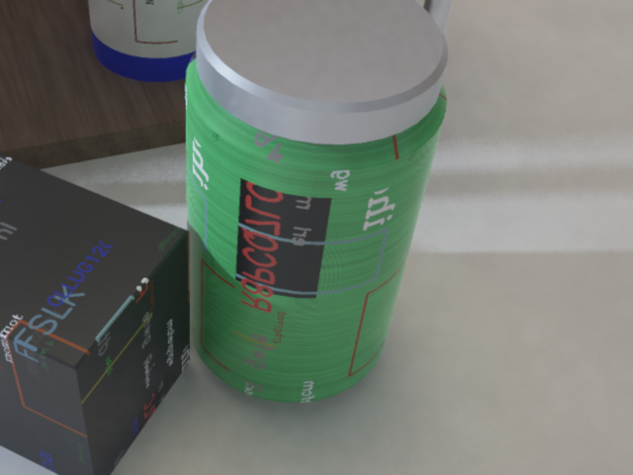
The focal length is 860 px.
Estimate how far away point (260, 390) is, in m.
0.325
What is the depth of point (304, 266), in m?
0.273
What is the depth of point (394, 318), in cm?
37.1
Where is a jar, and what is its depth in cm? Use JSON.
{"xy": [306, 184], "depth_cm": 24.8}
